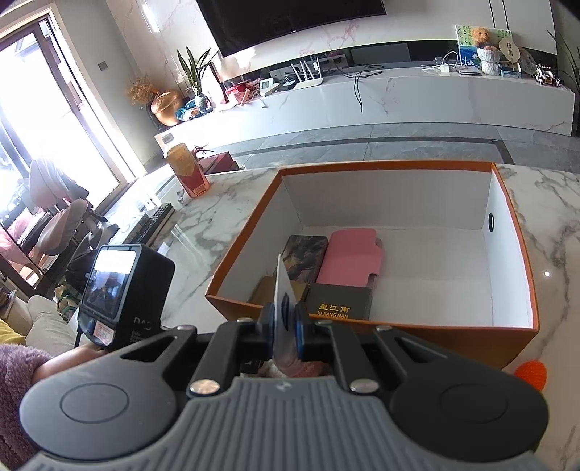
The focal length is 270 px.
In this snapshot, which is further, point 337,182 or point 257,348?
point 337,182

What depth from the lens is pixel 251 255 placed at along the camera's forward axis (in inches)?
14.29

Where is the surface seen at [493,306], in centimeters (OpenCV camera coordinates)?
(25.9, 7.7, 27.0)

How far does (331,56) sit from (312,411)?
2785 mm

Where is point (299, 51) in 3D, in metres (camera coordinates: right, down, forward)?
(0.075, -1.853, 2.077)

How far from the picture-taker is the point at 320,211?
1.466 feet

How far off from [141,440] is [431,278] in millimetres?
372

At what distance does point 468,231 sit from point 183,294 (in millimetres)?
509

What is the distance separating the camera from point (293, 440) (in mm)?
41

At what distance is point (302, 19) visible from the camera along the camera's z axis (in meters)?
1.73

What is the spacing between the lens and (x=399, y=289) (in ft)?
1.12

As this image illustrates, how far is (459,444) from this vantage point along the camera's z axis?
33 millimetres

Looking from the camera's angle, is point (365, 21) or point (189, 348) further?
point (365, 21)

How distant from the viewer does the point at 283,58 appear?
2.17 metres

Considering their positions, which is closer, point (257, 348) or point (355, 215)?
point (257, 348)

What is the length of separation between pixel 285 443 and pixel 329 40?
271.6cm

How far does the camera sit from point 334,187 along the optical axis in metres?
0.41
